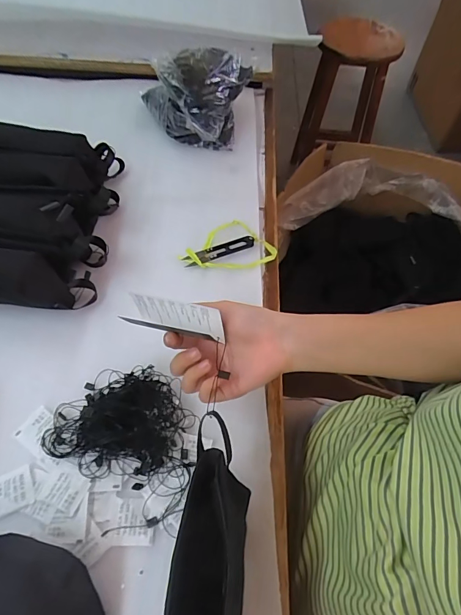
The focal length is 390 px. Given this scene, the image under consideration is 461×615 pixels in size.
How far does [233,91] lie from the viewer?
0.633 meters

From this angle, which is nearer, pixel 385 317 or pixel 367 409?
pixel 385 317

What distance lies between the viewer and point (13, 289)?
16.53 inches

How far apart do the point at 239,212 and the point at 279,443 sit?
348mm

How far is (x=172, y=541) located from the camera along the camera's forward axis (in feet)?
1.162

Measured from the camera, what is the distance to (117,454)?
382 mm

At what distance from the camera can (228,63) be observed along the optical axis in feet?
2.033

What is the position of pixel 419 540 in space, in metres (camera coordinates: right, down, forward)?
(0.132, 0.163, 0.271)

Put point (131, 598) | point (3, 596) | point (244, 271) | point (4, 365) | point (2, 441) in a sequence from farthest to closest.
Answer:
point (244, 271) > point (4, 365) > point (2, 441) > point (131, 598) > point (3, 596)

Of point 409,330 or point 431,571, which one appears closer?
point 431,571

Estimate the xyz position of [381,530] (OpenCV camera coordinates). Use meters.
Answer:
(0.122, 0.179, 0.312)

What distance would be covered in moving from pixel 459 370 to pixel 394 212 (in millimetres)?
844

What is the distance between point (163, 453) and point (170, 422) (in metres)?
0.030

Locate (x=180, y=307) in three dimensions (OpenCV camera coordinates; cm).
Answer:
(-4.6, 0.0, 35.3)

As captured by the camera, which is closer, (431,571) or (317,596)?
(431,571)

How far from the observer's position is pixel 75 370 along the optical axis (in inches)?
17.31

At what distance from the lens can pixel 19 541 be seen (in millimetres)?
316

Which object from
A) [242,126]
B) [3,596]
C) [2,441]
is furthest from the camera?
[242,126]

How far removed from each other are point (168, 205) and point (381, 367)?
0.397 m

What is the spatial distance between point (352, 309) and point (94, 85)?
0.799m

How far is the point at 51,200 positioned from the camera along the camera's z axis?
46.9cm

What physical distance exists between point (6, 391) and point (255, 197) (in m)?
0.432

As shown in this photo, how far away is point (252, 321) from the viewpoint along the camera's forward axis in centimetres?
35.1
